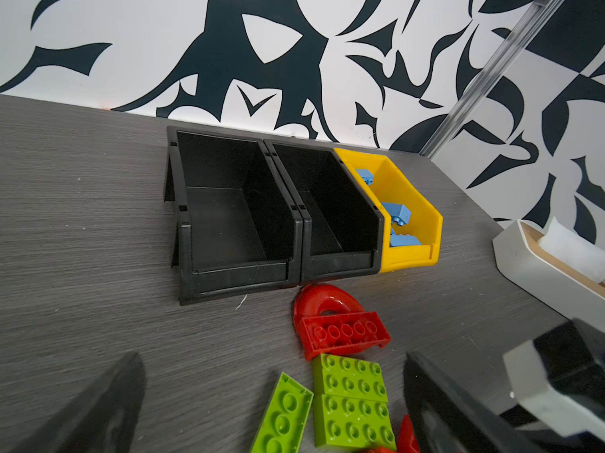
Ignoring sideways offset, the yellow bin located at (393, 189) is ahead of the fingertips along the gripper's axis by 13.8 inches.
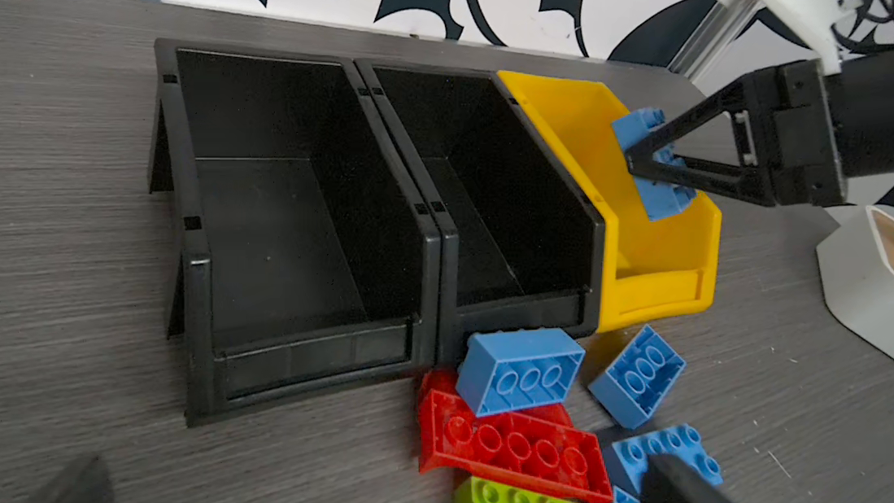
Ignoring sideways offset, the blue lego located at (521, 367) is ahead of the fingertips along the gripper's axis by 5.9 inches.
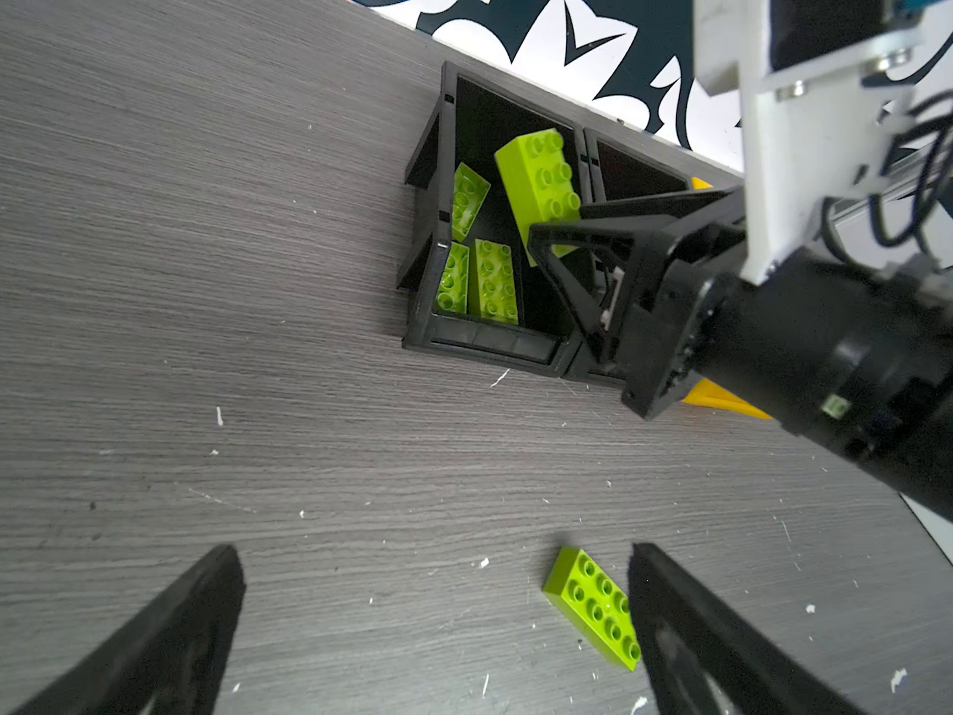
Ignoring sideways offset, the small lime brick located at (493, 304) is ahead of the fingertips along the gripper's axis by 8.2 inches.
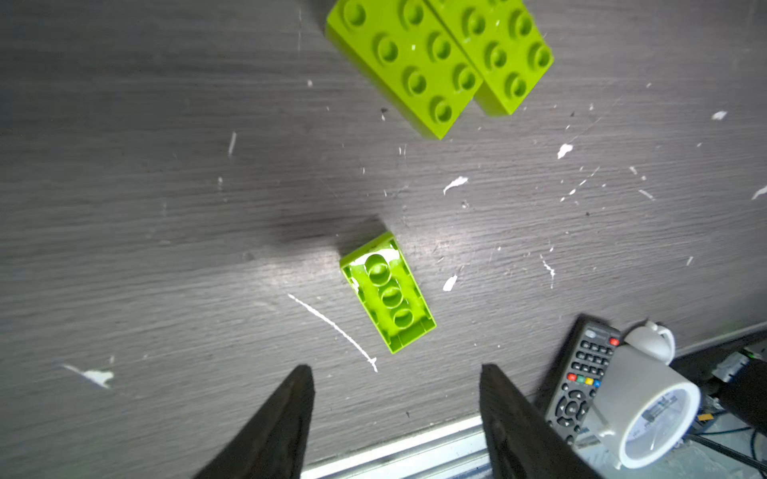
Ignoring sideways offset, the lime brick located at (376, 272) is ahead of the fingertips along the gripper's axis by 2.3 inches.
